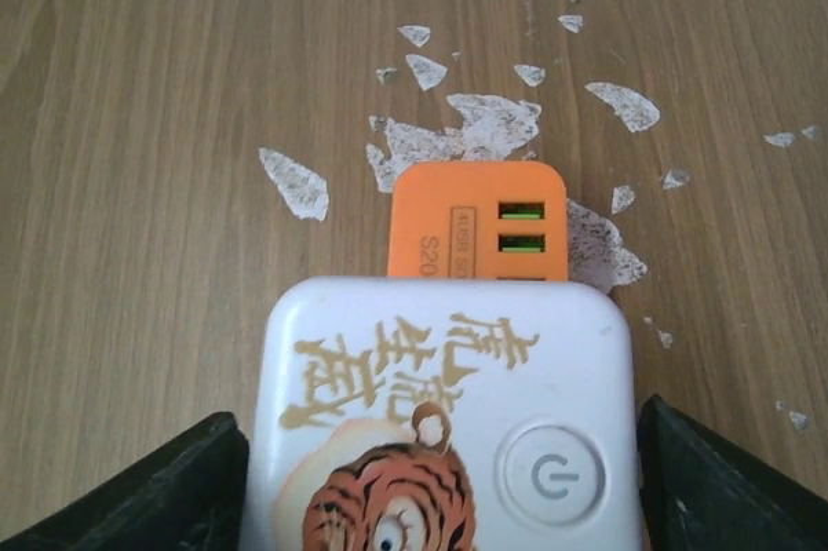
Is the tiger-sticker gadget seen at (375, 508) on the right-hand or left-hand side of the power button in this picture?
A. right B. left
B. left
Compared to the orange power strip, which way vertically is the power button in the image, down or up?
A. up B. down
B. down
Which way, closer to the camera or farther from it, must the orange power strip be carried to arrive at the tiger-sticker gadget?
A. closer B. farther
A. closer
Would getting the orange power strip to the power button involve moving it closer to the camera or farther from the camera?
A. closer B. farther
A. closer
Given the tiger-sticker gadget, is the orange power strip down or up from it in the picture?
A. up B. down
A. up
